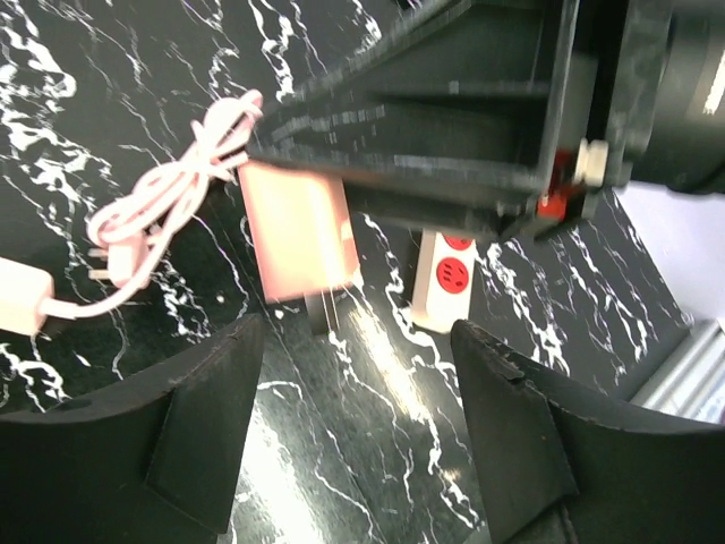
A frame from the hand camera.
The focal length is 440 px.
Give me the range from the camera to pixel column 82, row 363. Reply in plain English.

30.3 centimetres or so.

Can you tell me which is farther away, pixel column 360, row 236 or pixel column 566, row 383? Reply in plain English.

Pixel column 360, row 236 lies farther out.

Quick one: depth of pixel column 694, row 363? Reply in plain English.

The camera is 59.0 centimetres from pixel column 694, row 363.

